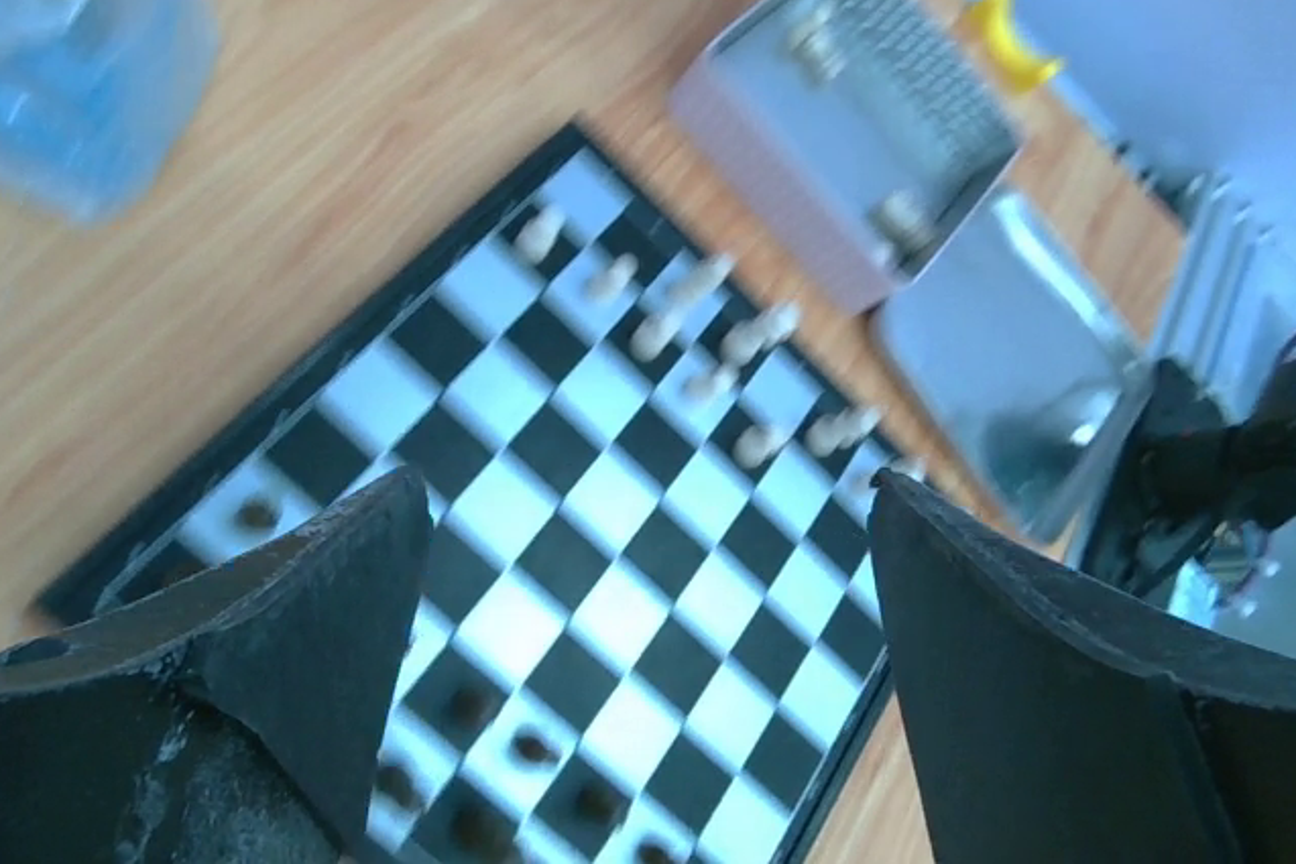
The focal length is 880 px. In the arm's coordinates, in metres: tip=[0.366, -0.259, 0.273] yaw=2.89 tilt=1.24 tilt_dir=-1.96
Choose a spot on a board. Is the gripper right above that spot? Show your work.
Board: at (643, 690)
Where the gripper would land: (410, 601)
Gap right in the image: about 0.102 m
Gap up in the image: about -0.035 m
Image right, in the arm's axes = (cos(yaw), sin(yaw)) = (cos(2.89), sin(2.89)) = (-0.969, 0.249)
Image up, in the arm's axes = (-sin(yaw), cos(yaw)) = (-0.249, -0.969)
Move = gap right * image right + gap up * image up = 0.102 * (-0.969, 0.249) + (-0.035) * (-0.249, -0.969) = (-0.090, 0.059) m
New position = tip + move = (0.366, -0.259) + (-0.090, 0.059) = (0.276, -0.200) m
Length of the move = sqrt((-0.090)^2 + 0.059^2) = 0.108 m
Lined up (within 0.02 m)? 0.108 >= 0.02, so no
